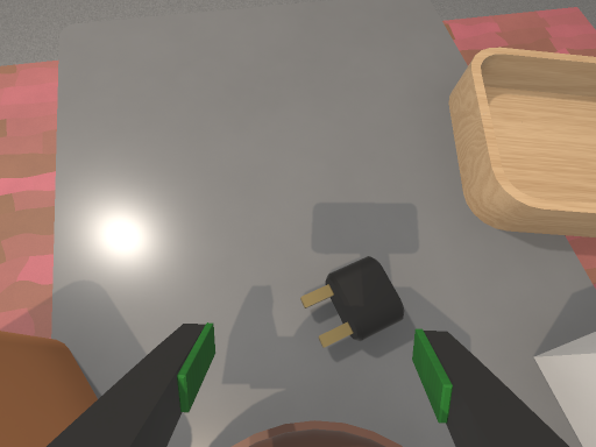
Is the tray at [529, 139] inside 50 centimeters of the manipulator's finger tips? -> Yes
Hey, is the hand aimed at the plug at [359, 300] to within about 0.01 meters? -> No
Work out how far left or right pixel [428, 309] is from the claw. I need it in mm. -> Right 68 millimeters
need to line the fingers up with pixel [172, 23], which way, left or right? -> Left
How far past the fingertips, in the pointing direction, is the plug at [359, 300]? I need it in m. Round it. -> 0.06 meters
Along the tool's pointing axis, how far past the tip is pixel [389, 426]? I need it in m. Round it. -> 0.05 meters
